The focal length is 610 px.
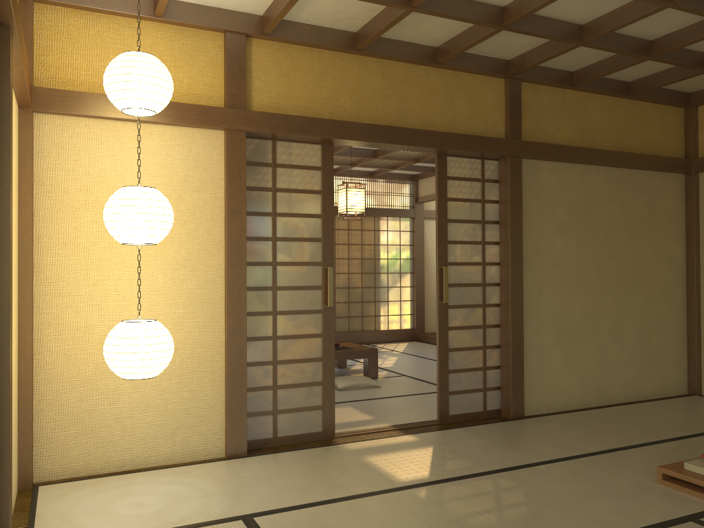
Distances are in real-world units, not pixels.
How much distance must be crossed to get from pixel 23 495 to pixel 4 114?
224 centimetres

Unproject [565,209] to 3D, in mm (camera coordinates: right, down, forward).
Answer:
(1926, -493, 5500)

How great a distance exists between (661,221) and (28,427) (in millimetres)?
5709

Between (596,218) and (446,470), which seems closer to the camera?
(446,470)

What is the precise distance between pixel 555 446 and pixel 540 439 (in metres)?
0.18

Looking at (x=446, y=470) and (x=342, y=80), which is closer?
(x=446, y=470)

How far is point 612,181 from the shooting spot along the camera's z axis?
18.9ft

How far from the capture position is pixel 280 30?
14.1ft

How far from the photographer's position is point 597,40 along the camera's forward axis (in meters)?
4.49

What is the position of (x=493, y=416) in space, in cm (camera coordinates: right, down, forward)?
(122, 131, 525)

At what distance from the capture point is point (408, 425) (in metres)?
4.94

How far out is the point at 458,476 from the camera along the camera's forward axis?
146 inches

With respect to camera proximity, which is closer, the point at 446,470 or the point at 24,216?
the point at 24,216

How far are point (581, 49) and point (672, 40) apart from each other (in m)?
0.65

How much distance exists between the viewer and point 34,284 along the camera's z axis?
3.67 meters

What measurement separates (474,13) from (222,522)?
135 inches

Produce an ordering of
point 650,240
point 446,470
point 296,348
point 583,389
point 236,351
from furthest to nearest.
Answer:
point 650,240, point 583,389, point 296,348, point 236,351, point 446,470

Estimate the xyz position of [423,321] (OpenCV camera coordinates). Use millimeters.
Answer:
(1282, 1034, 10986)

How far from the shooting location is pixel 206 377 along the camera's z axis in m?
4.11

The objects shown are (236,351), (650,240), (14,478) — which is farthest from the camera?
(650,240)

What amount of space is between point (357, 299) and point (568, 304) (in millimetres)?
5381

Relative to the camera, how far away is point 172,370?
4011mm

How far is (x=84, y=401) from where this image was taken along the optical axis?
12.4 feet
